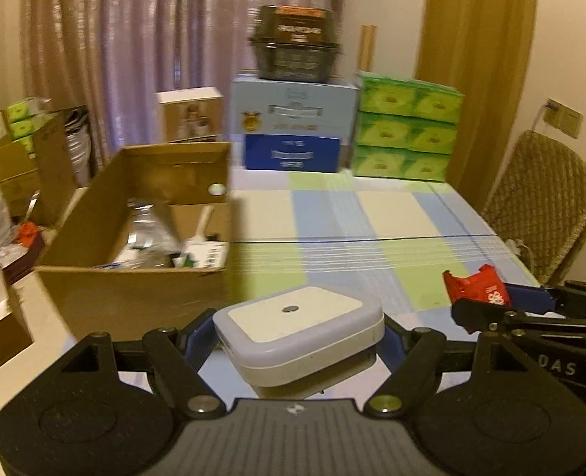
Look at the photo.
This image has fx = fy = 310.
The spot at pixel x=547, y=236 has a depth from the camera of 76 cm.
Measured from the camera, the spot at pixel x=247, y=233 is 53 cm away.
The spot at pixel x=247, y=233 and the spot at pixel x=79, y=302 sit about 31 cm from each other.
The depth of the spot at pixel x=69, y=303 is 26 cm.
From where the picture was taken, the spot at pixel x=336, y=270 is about 48 cm away.
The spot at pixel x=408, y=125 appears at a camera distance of 67 cm.
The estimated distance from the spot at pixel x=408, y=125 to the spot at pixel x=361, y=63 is 63 cm.
